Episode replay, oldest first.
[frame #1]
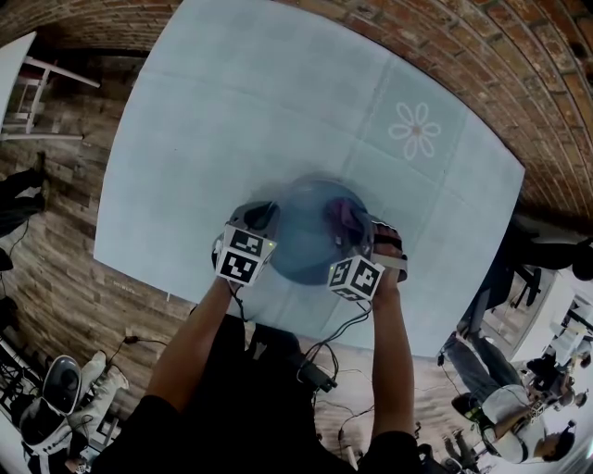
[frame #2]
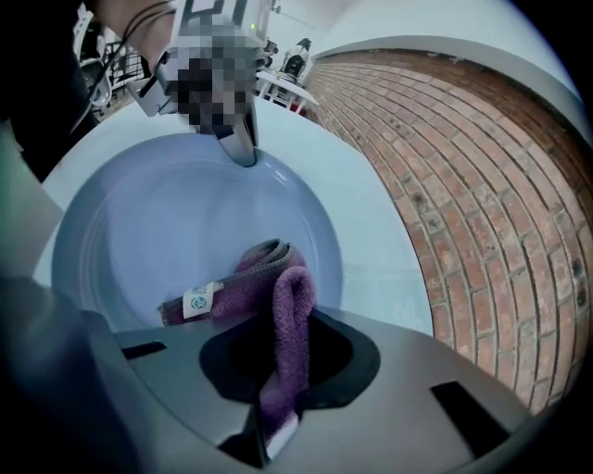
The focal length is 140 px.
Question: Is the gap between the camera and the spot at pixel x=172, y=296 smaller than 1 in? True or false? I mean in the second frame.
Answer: false

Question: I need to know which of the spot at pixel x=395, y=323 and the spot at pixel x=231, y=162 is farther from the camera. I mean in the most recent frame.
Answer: the spot at pixel x=395, y=323

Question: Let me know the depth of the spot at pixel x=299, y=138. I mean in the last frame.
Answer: ~12.1 in

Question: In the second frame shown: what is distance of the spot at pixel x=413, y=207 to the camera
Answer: ~14.6 in

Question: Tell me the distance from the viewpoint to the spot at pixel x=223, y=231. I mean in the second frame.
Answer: ~4.8 in

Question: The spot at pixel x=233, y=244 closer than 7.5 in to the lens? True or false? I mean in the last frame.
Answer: true

